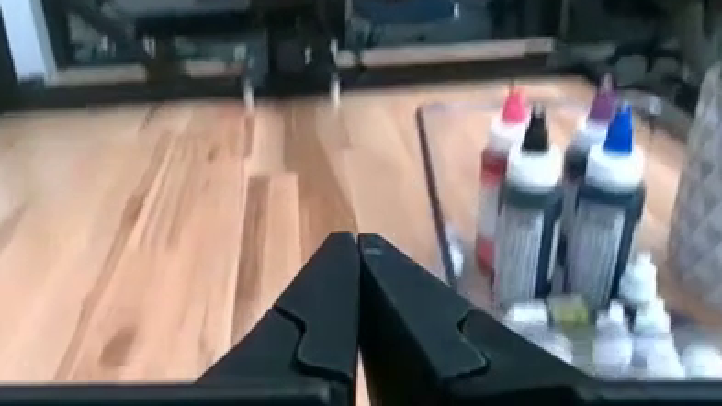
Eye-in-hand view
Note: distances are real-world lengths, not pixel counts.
For the log: distance between the spot at pixel 155,105 and the spot at pixel 463,372? -> Straight line: 0.655 m.
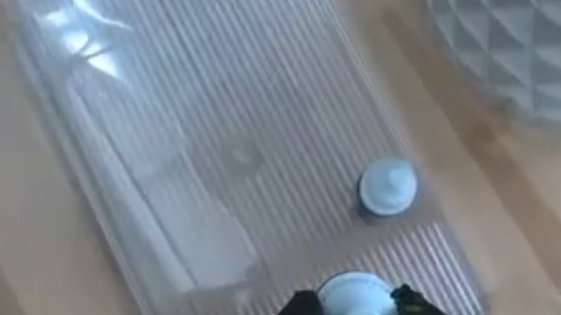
For the log: distance between the spot at pixel 286,146 and the spot at pixel 144,83? -> Straight line: 0.061 m.
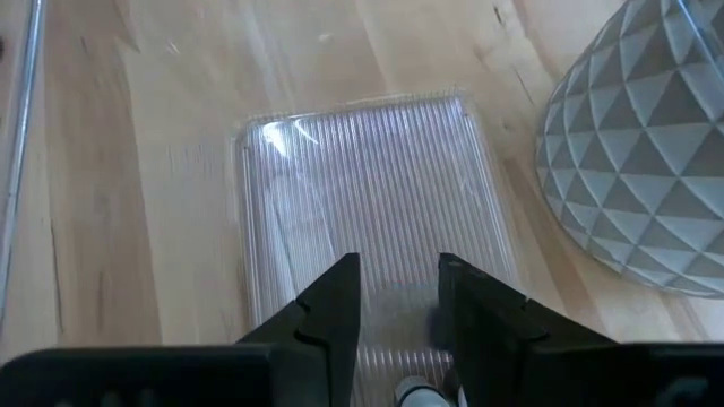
For the log: distance between the spot at pixel 620,193 and the spot at pixel 7,24? -> Straight line: 0.317 m.
